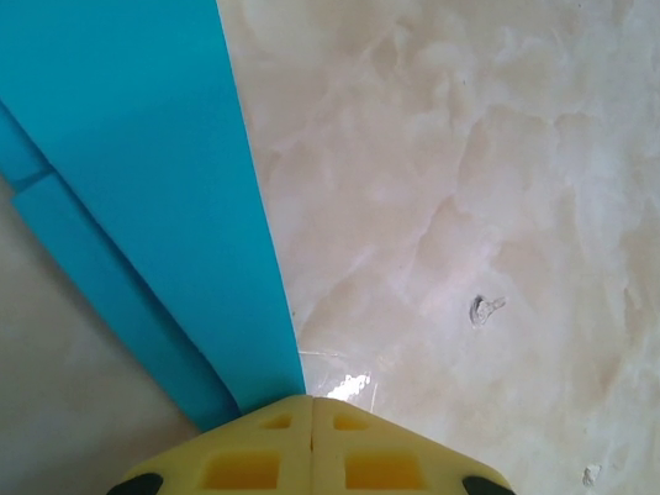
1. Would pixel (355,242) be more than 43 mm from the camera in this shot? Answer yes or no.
Yes.
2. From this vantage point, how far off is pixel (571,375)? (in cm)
Pixel (571,375) appears at a camera distance of 14.7 cm.
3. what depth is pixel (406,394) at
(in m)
In camera coordinates, pixel (406,394) has a depth of 0.111 m.
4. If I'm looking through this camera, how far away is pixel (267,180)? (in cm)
The range from the camera to pixel (267,180) is 9.3 cm.
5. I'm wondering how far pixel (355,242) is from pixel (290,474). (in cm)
Measured in 3D, the distance from pixel (290,474) to pixel (355,242) is 5.2 cm.
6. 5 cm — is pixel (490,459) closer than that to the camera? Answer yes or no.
No.
